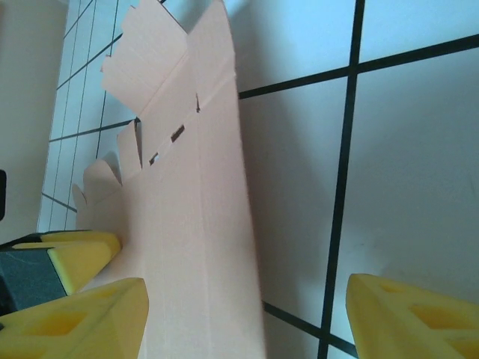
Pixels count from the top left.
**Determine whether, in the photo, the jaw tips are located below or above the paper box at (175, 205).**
Below

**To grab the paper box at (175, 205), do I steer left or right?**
left

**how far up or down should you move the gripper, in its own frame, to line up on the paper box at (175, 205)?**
2.3cm down

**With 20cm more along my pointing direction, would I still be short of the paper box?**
Nope

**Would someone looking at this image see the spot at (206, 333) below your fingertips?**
Yep

